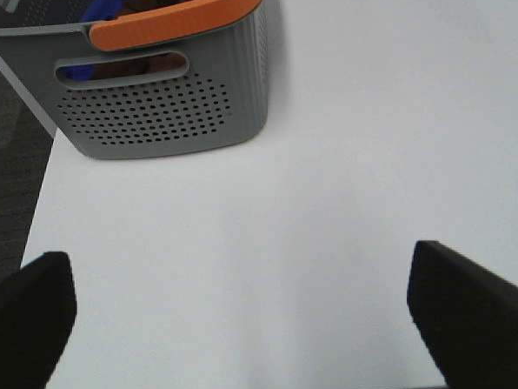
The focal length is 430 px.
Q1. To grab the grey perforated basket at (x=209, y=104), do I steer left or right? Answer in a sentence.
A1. To center on the grey perforated basket at (x=209, y=104), the arm must translate left.

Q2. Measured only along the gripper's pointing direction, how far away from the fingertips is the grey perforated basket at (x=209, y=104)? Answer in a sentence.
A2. The approach-axis offset between the TCP and the grey perforated basket at (x=209, y=104) is 12.5 in.

